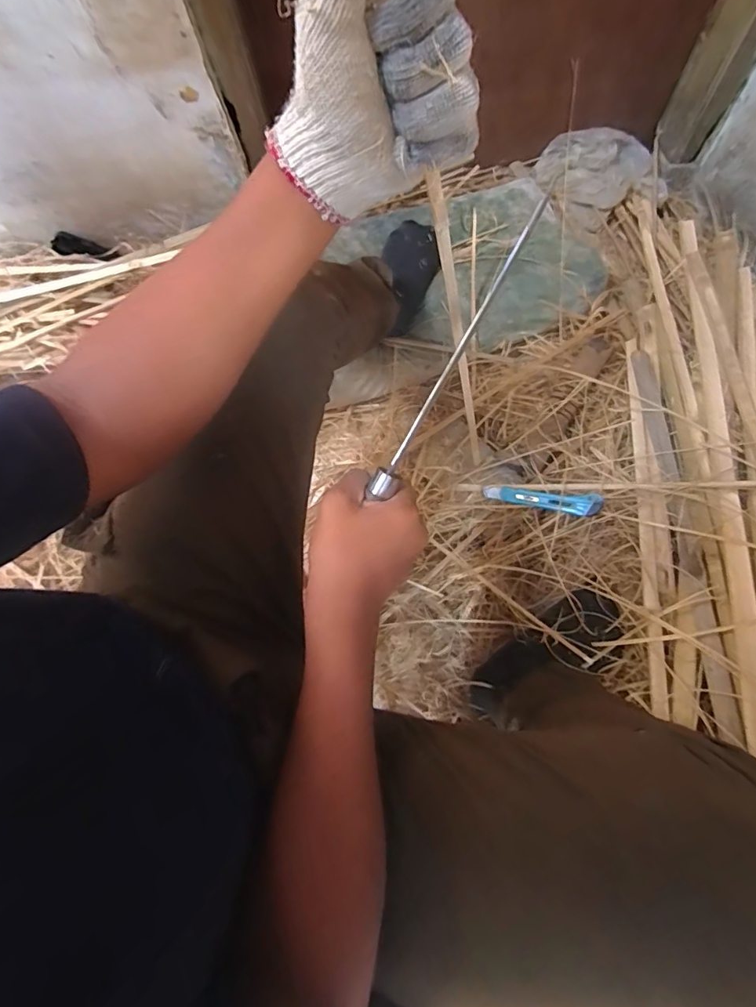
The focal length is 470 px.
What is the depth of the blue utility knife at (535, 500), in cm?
69.4
